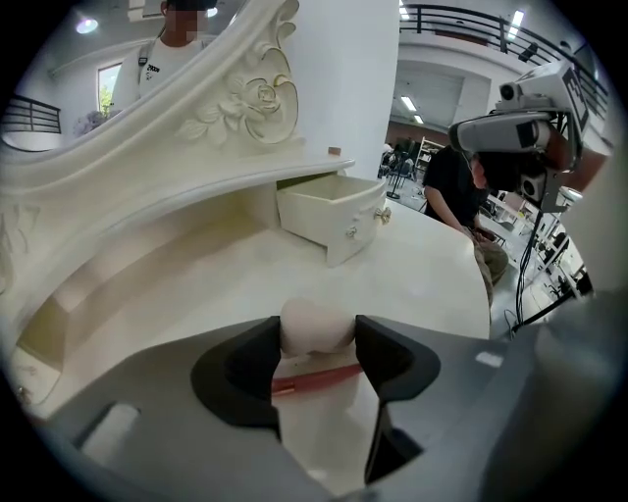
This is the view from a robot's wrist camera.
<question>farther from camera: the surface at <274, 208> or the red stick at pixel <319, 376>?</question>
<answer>the surface at <274, 208></answer>
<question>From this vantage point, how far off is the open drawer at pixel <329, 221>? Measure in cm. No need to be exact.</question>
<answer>15 centimetres</answer>
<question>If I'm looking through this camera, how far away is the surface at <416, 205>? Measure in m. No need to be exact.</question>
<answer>3.02 metres</answer>
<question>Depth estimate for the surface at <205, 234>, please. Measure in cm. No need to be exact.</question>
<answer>19 centimetres</answer>
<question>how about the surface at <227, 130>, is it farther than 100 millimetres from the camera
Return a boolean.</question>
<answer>true</answer>
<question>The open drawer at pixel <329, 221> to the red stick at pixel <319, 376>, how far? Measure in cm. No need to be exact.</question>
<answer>13 centimetres</answer>
